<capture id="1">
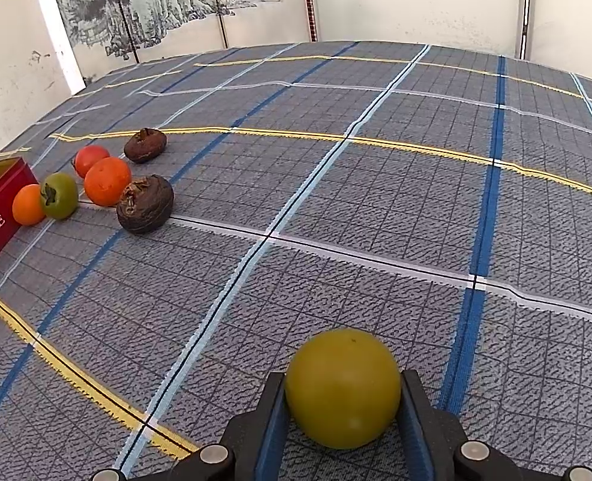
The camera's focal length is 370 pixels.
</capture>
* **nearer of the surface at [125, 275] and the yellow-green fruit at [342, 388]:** the yellow-green fruit at [342, 388]
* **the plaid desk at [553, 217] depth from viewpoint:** 17.0 centimeters
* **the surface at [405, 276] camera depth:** 15.9 centimeters
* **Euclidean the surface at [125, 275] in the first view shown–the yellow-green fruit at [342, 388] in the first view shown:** 15.3 centimeters
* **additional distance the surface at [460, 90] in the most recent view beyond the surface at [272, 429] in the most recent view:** 23.4 centimeters
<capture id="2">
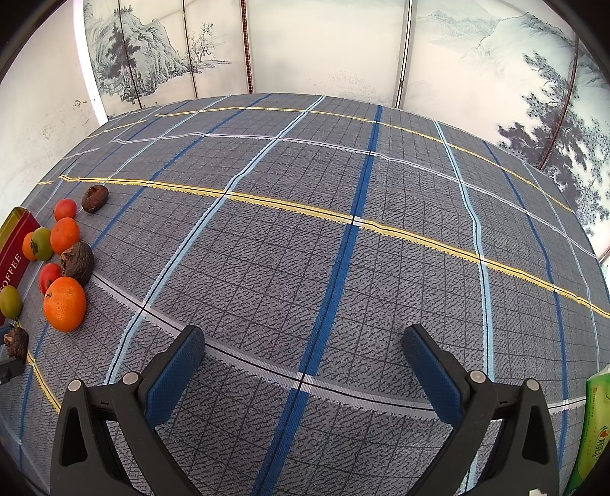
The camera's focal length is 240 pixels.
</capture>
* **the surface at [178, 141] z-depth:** 25.8 centimeters
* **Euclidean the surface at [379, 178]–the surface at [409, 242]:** 7.5 centimeters
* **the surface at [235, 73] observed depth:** 64.5 centimeters
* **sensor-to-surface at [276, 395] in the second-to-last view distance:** 9.6 centimeters
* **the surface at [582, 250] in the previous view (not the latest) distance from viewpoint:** 15.0 centimeters
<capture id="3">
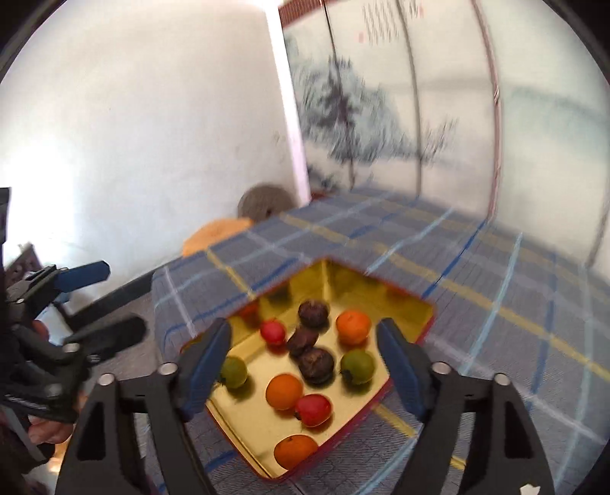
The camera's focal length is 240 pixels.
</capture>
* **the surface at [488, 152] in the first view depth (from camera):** 22.5 centimeters
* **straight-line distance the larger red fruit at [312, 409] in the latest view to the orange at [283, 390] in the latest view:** 3.3 centimeters
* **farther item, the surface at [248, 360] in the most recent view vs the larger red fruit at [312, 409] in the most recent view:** the surface at [248, 360] in the most recent view
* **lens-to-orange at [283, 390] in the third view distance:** 19.5 centimeters
